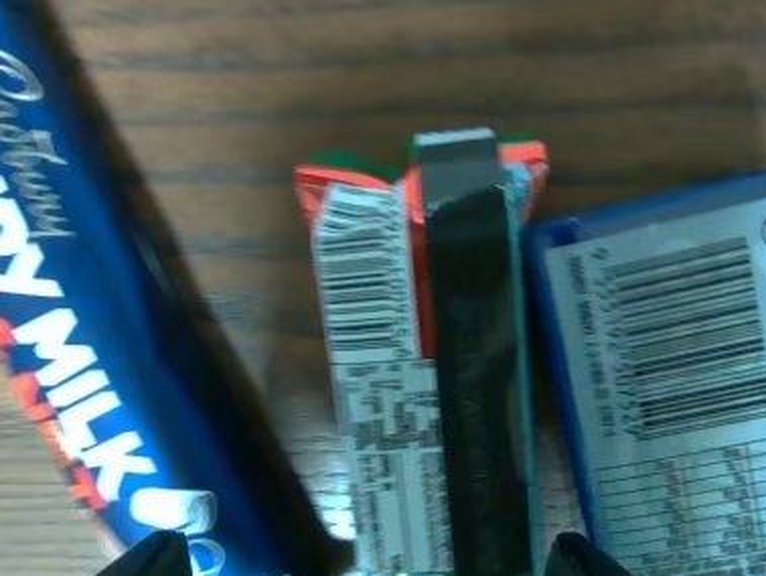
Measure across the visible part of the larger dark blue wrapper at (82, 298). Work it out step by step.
Actual span: about 3.0 cm
Opposite edges: (0, 350), (156, 253)
Span in pixels = sqrt((156 - 0)^2 + (350 - 253)^2) = 184 px
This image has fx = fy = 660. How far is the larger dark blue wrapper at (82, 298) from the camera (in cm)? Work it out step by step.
Distance = focal length * actual span / span in pixels = 660 * 3.0 / 184 = 10.8 cm
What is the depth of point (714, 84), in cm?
10.6
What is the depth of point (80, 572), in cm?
13.5
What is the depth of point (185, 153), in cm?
11.8
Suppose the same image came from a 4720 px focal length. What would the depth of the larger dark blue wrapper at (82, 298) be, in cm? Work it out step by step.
Distance = focal length * actual span / span in pixels = 4720 * 3.0 / 184 = 77.0 cm
